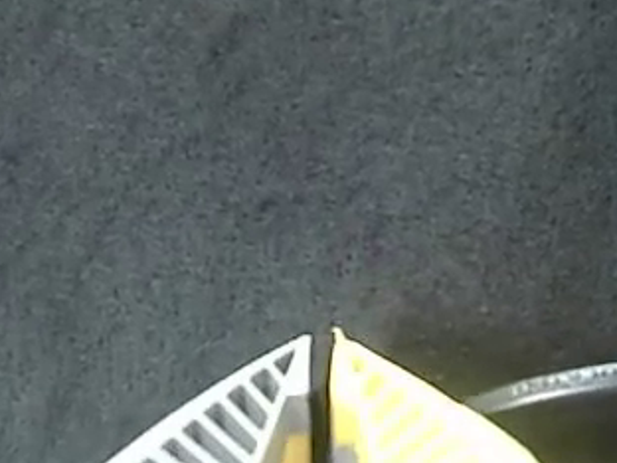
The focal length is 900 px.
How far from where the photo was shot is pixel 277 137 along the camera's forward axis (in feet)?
0.457

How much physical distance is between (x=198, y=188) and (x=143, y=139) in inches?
0.50

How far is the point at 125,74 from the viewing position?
148 mm

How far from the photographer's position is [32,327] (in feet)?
0.503

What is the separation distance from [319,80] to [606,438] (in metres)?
0.067

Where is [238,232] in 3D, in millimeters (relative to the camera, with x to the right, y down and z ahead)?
(-11, 0, 141)

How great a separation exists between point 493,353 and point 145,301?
0.185 ft

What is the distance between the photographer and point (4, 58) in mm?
156

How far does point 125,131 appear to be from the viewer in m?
0.148

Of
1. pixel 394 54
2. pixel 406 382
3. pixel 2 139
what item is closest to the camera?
pixel 406 382

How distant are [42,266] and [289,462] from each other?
0.062m

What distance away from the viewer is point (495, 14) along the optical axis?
0.128 meters

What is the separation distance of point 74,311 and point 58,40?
45 mm

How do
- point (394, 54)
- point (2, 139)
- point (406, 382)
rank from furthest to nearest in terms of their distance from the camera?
point (2, 139)
point (394, 54)
point (406, 382)

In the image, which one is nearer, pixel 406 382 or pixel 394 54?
pixel 406 382

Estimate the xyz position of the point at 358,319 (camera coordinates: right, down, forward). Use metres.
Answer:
(0.008, 0.013, 0.135)

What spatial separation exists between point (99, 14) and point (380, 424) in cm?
8.4

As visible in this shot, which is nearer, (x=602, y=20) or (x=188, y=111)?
(x=602, y=20)

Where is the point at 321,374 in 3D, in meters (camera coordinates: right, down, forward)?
(0.002, 0.021, 0.134)

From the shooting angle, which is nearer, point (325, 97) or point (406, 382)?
point (406, 382)

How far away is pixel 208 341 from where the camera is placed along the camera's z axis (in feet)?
0.469

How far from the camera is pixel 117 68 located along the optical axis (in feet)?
0.488

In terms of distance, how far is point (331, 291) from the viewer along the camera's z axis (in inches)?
5.37
